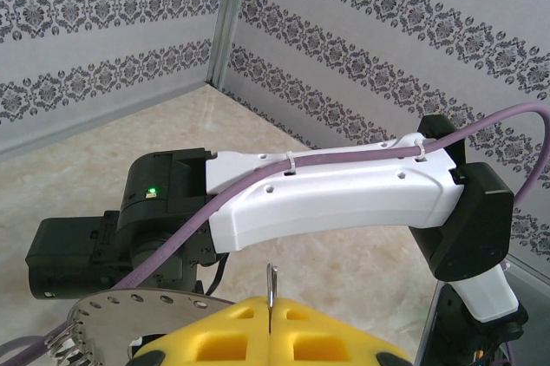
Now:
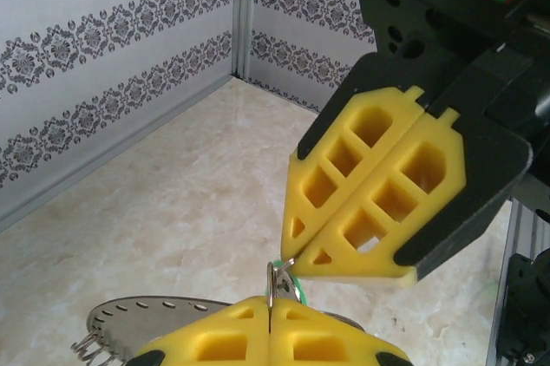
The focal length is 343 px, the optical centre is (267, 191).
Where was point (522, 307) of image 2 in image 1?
[447, 332]
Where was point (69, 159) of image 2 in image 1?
[21, 129]
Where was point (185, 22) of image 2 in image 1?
[168, 21]
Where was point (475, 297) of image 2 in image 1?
[407, 319]
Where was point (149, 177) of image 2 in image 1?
[104, 161]
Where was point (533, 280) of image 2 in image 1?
[459, 309]
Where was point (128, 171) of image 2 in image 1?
[83, 152]
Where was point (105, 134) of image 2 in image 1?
[65, 112]
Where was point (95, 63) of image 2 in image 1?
[68, 38]
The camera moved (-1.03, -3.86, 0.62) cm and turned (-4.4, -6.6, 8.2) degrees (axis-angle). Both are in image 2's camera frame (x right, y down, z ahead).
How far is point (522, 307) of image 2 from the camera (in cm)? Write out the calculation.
In image 1: (447, 332)
Lens distortion: small
Corrected for the turn = (447, 332) rotated by (4.4, 6.6, -8.2) degrees = (513, 280)
Shift in y = 280 − 307 = -27 px
Pixels from centre = 280 − 191 = 89 px
Depth = (focal length × move down − pixels from centre × move ahead) / shift = (343 × (-3.86) − 89 × 0.62) / (-27) = (-1323.98 − 55.18) / (-27) = -1379.16 / (-27) = 51.1 cm
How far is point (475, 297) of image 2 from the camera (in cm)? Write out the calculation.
In image 1: (407, 319)
Lens distortion: small
Corrected for the turn = (407, 319) rotated by (4.4, 6.6, -8.2) degrees = (467, 272)
Shift in y = 272 − 297 = -25 px
Pixels from centre = 272 − 191 = 81 px
Depth = (focal length × move down − pixels from centre × move ahead) / shift = (343 × (-3.86) − 81 × 0.62) / (-25) = (-1323.98 − 50.22) / (-25) = -1374.2 / (-25) = 55.0 cm
